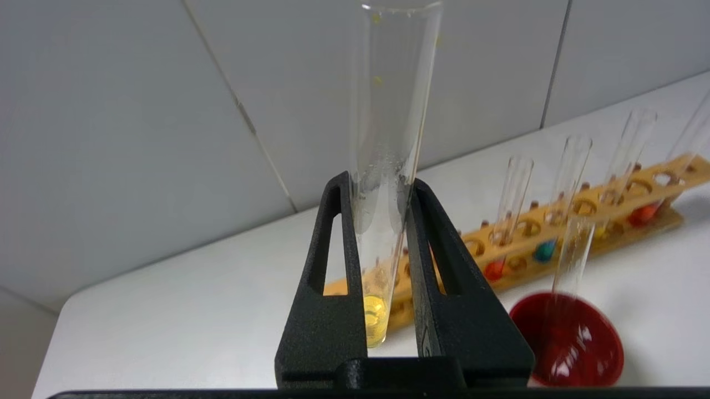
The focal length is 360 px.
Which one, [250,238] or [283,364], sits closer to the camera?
[283,364]

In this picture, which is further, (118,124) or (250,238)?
(250,238)

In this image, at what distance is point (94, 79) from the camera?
0.345 m

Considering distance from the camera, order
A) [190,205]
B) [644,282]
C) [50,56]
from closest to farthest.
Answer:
[50,56], [644,282], [190,205]

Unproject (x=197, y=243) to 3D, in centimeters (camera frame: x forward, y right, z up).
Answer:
(55.1, -23.8, -7.2)

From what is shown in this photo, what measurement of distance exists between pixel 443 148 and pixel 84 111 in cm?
44.9

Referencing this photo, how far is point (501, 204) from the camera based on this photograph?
0.318m

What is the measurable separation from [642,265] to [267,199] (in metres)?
0.471

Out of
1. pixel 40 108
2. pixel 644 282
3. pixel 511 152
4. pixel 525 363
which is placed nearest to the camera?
pixel 525 363

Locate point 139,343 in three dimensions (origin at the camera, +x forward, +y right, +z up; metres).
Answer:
(0.467, -0.279, -0.194)

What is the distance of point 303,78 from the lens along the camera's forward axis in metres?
0.408

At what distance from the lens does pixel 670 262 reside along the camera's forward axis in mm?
384

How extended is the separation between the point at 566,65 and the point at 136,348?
26.92 inches

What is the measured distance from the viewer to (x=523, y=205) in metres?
0.470

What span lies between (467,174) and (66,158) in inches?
19.97

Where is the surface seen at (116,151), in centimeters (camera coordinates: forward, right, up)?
(40.6, -26.9, 5.2)

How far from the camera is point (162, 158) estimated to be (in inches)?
16.98

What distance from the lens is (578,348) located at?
0.323 metres

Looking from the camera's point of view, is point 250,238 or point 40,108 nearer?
point 40,108

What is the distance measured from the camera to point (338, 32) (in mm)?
382

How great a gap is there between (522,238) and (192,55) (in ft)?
1.228

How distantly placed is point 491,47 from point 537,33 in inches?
2.34

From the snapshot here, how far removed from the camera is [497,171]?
0.519 m
